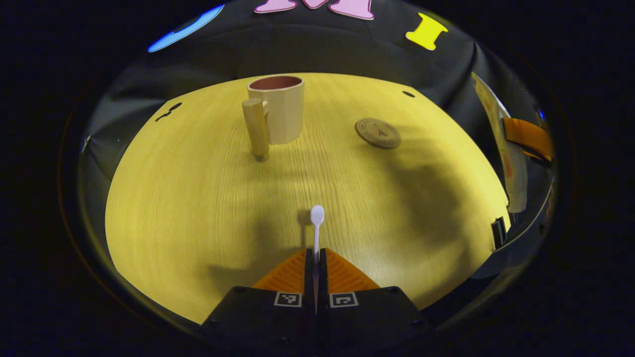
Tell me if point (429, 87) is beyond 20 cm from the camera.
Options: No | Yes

Yes

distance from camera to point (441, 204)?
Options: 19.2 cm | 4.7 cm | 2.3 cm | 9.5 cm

19.2 cm

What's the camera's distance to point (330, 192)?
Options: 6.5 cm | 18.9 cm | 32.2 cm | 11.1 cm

18.9 cm

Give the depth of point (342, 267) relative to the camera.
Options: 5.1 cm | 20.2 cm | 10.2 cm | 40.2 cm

10.2 cm

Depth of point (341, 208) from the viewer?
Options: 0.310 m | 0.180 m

0.180 m

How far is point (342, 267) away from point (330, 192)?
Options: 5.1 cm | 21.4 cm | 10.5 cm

10.5 cm

